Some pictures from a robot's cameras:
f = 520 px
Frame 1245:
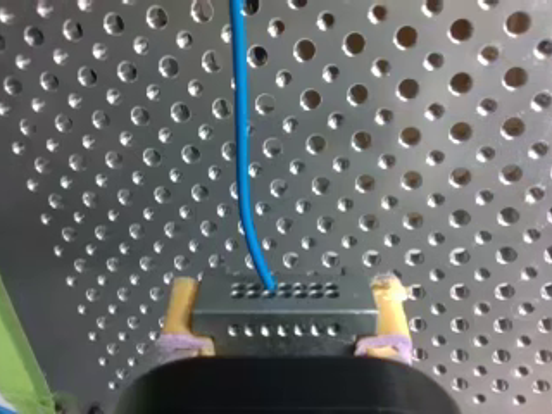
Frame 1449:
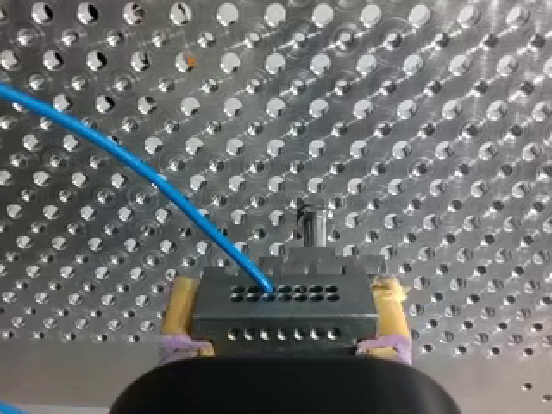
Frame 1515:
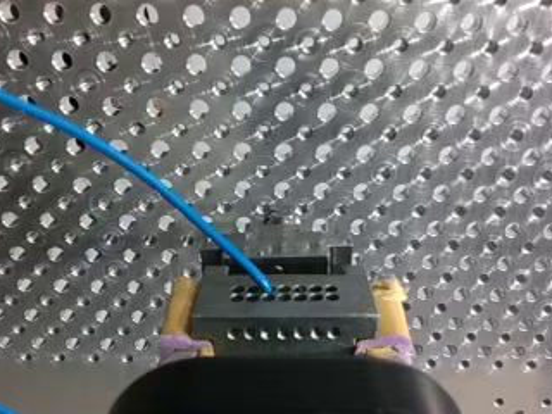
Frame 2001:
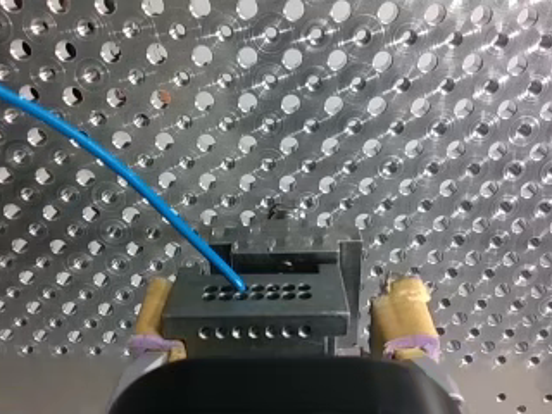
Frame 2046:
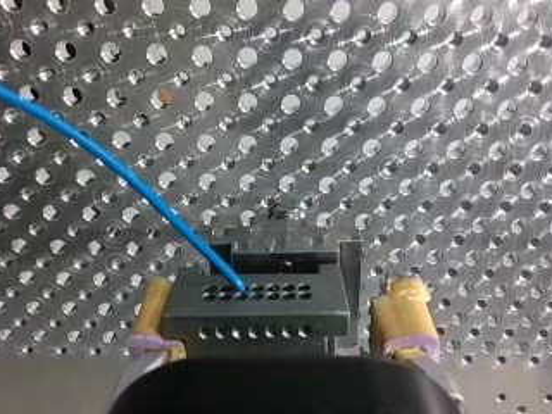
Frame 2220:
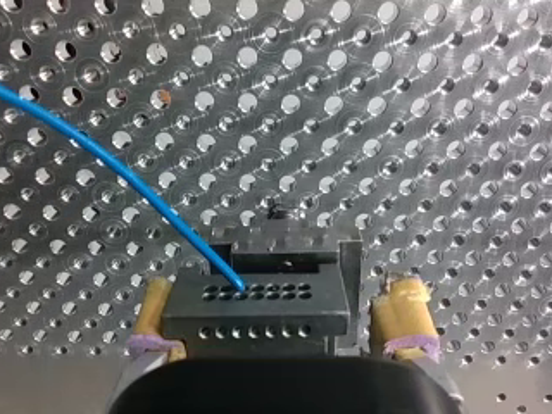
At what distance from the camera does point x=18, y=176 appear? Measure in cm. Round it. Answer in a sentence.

The picture puts point x=18, y=176 at a depth of 26 cm.

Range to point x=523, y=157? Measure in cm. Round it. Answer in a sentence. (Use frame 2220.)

From the look of it, point x=523, y=157 is 26 cm from the camera.

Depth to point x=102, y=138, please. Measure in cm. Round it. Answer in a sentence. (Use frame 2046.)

From where the picture was taken, point x=102, y=138 is about 26 cm away.

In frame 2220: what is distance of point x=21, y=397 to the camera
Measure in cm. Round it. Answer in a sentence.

From the lens, point x=21, y=397 is about 33 cm away.

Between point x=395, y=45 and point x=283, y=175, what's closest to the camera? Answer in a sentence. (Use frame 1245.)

Comparing point x=395, y=45 with point x=283, y=175, the nearer to the camera is point x=395, y=45.

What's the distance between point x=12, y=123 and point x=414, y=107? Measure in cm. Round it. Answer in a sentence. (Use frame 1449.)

The actual distance between point x=12, y=123 and point x=414, y=107 is close to 20 cm.

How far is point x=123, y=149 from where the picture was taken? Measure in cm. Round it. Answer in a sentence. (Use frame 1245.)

Point x=123, y=149 appears at a camera distance of 25 cm.

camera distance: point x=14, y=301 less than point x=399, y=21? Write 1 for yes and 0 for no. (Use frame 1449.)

0

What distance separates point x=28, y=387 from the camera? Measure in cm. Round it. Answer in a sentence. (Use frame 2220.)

From the lens, point x=28, y=387 is about 32 cm away.

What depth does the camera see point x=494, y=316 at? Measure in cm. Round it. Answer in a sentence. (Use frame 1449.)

Point x=494, y=316 is at a depth of 30 cm.

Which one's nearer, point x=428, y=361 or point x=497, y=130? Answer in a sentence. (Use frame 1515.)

Of point x=428, y=361 and point x=497, y=130, the one in front from the camera's view is point x=497, y=130.

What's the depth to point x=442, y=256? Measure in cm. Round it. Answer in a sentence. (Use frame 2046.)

The camera depth at point x=442, y=256 is 28 cm.

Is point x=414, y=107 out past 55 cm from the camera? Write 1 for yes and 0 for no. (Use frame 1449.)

0

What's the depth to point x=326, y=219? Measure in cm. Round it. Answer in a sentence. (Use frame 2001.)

The distance from the camera to point x=326, y=219 comes out to 28 cm.

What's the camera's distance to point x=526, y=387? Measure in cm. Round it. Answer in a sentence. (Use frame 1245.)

The depth of point x=526, y=387 is 27 cm.

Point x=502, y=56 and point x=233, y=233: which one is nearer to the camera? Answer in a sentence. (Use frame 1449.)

Looking at point x=502, y=56 and point x=233, y=233, what sits nearer the lens is point x=502, y=56.

